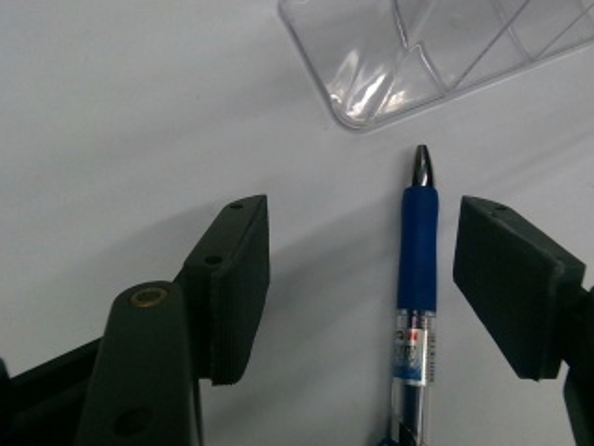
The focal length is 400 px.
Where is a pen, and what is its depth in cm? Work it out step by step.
Location: (416, 298)
Endpoints: (398, 294), (435, 297)
Size in pixels = √((435 − 398)² + (297 − 294)²) = 37 px
True size ≈ 1.1 cm
Distance = focal length × true size ÷ size in pixels = 400 × 1.1 ÷ 37 = 11.9 cm
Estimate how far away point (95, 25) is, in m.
0.131
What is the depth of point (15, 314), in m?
0.107
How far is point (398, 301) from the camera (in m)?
0.122
